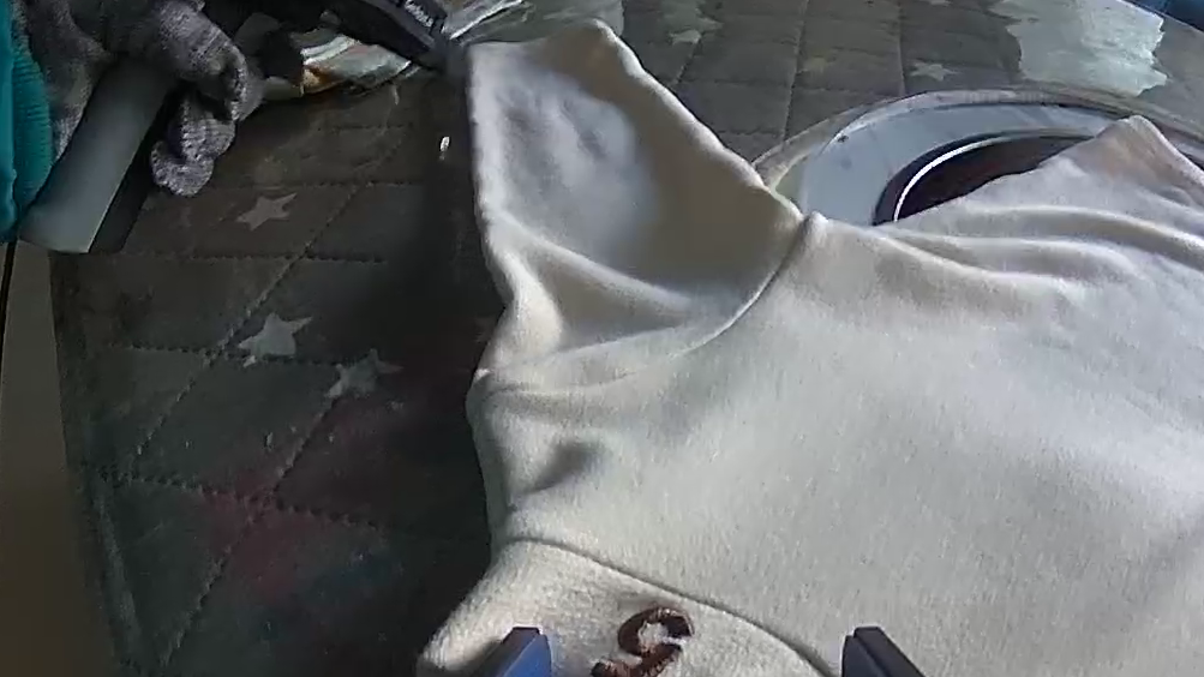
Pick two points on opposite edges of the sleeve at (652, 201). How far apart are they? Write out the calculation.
Physical size ≈ 9.7 cm
Edges: (478, 209), (777, 196)
Apparent size = √((777 - 478)² + (209 - 196)²) = 299 px
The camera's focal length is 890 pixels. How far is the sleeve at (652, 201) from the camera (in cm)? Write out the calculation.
Distance from the camera = focal length × physical size / apparent size = 890 × 9.7 / 299 = 28.9 cm
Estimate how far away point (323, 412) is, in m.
0.234
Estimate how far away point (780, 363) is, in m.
0.228
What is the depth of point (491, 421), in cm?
21.1
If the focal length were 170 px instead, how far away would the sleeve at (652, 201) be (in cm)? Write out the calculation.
Distance from the camera = focal length × physical size / apparent size = 170 × 9.7 / 299 = 5.5 cm
